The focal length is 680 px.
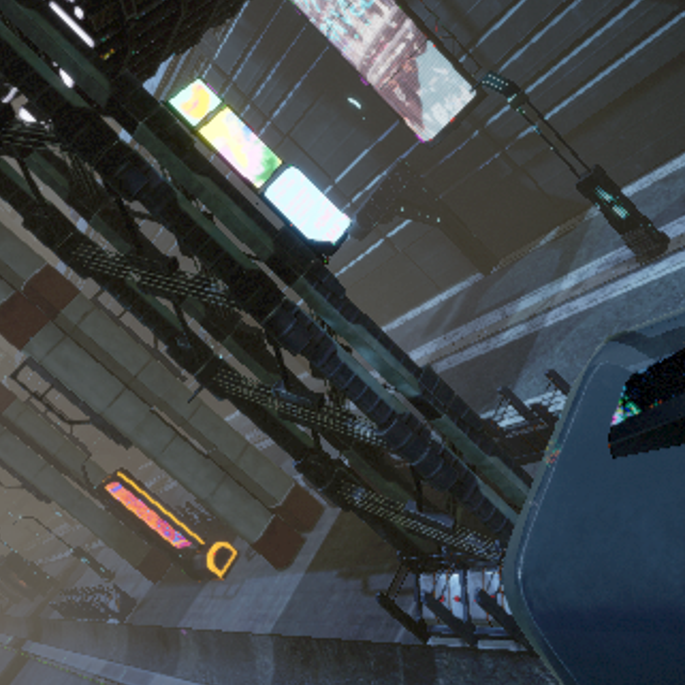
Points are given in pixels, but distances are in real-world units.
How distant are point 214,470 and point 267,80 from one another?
13.6 m

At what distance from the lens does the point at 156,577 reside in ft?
87.5

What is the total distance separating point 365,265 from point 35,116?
18063 mm

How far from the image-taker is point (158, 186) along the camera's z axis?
8.96 metres

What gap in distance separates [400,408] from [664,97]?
44.3 feet

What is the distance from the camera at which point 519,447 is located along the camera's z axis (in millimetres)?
13463

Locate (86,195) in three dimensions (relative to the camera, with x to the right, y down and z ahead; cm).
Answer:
(-429, -243, 1118)

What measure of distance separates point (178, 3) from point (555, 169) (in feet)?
45.6

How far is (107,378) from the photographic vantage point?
1736 cm

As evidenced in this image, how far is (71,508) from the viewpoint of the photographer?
2583 cm

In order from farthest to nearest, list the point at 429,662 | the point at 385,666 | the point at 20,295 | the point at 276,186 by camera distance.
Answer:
the point at 20,295, the point at 385,666, the point at 429,662, the point at 276,186

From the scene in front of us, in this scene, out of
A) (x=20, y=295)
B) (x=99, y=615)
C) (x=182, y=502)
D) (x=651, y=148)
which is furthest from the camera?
(x=182, y=502)

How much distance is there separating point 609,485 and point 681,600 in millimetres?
851

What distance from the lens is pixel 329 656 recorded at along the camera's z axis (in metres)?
14.5

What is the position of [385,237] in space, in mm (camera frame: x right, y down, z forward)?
(1509, -3914, 26294)

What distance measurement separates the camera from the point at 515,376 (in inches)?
664

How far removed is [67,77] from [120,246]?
2690 mm

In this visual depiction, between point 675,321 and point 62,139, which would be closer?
point 62,139

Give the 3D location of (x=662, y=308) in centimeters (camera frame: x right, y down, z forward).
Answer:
(636, -65, 1424)

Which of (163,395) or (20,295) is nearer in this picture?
(20,295)

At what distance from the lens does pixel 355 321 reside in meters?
10.1

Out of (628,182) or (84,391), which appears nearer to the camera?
(84,391)

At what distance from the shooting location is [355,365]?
32.1 ft
